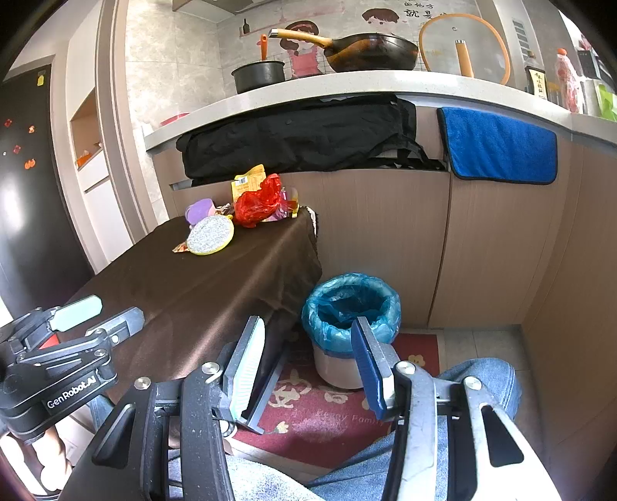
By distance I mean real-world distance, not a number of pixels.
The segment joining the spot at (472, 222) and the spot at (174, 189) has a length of 36.8 in.
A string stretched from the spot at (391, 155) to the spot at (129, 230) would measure 36.2 in.
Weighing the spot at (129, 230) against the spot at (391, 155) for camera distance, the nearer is the spot at (391, 155).
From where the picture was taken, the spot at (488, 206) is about 17.5 in away.
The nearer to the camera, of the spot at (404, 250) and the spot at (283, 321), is the spot at (283, 321).
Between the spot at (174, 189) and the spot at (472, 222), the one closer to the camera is the spot at (472, 222).
